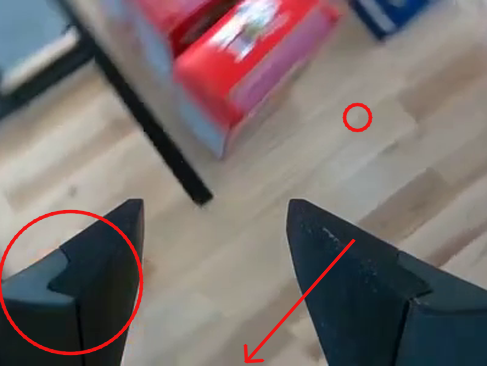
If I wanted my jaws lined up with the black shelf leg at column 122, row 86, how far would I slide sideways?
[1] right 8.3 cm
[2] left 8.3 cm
2
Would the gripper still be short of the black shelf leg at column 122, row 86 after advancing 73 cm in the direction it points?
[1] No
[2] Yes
1
